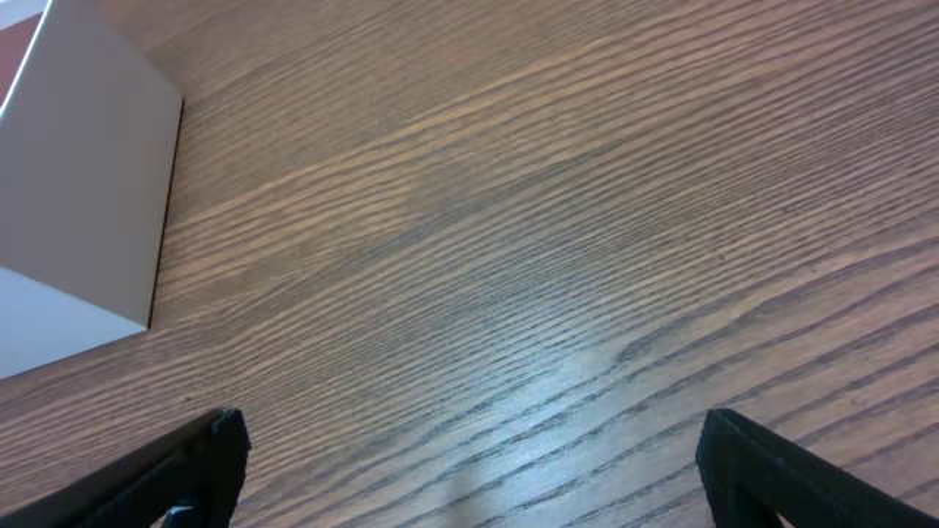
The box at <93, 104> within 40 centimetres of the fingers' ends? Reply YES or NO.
YES

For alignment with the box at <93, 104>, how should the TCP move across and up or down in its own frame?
20.2 centimetres to the left / 4.3 centimetres up

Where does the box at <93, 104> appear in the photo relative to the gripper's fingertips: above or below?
above

